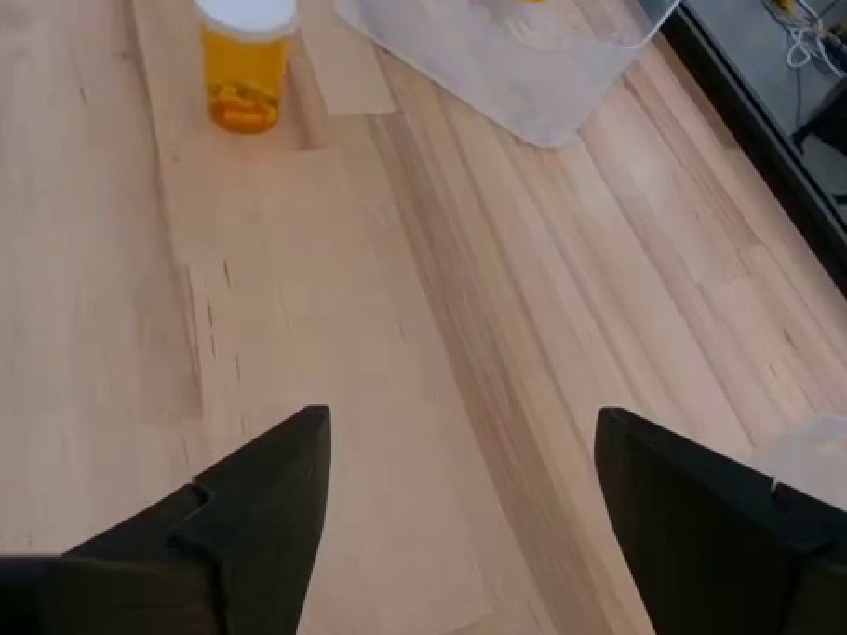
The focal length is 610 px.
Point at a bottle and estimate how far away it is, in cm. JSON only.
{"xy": [239, 82], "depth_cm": 29.3}
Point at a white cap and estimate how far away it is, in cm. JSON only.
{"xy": [263, 21], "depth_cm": 26.8}
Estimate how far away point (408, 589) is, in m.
0.230
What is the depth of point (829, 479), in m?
0.307
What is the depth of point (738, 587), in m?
0.067
